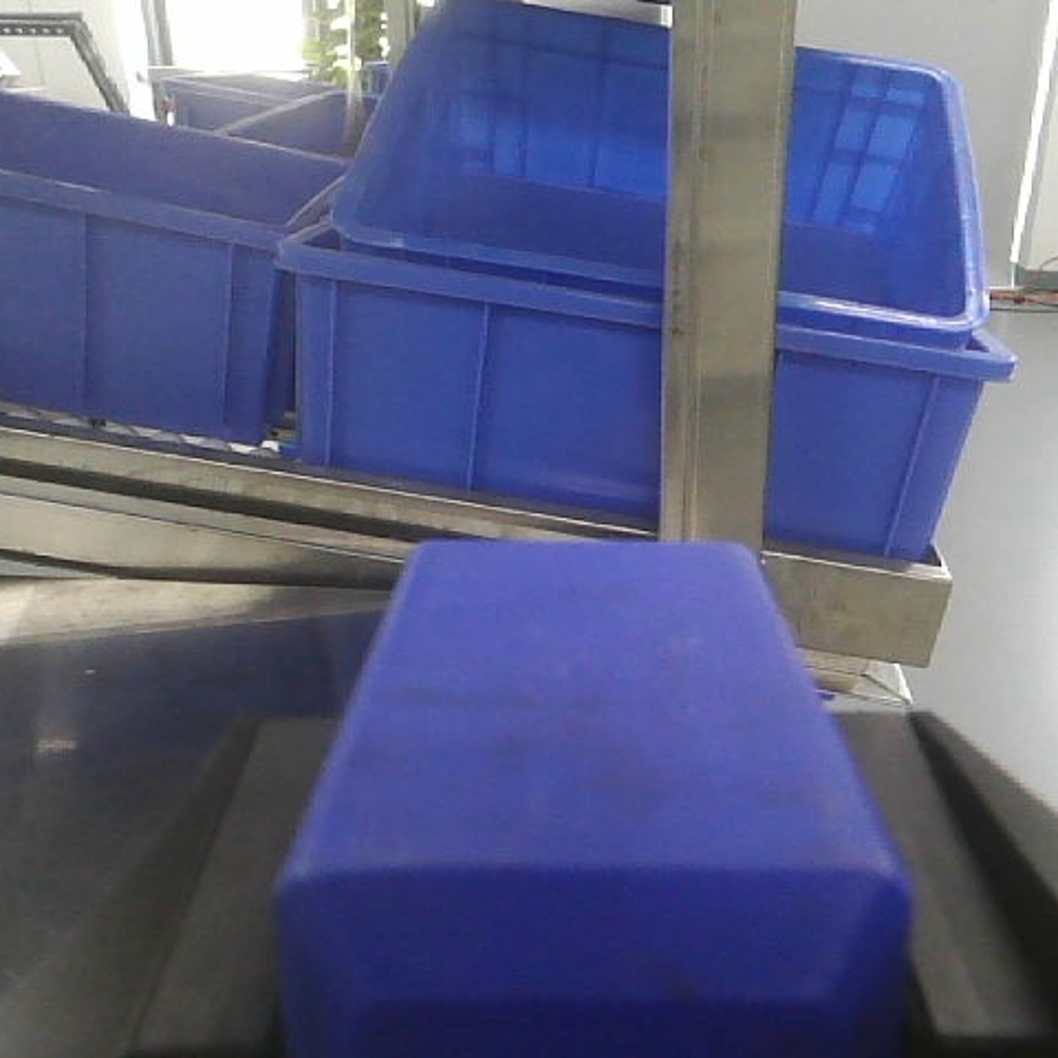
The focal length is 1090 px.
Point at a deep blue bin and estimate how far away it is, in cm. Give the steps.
Position in the image: (591, 838)
Opposite edges: (314, 800), (869, 800)
Size in pixels = 869 - 314 = 555 px
Physical size: about 3.9 cm
Distance = focal length * physical size / size in pixels = 1090 * 3.9 / 555 = 7.7 cm
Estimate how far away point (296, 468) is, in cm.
73.4
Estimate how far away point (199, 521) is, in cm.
71.0
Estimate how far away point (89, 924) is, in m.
0.082
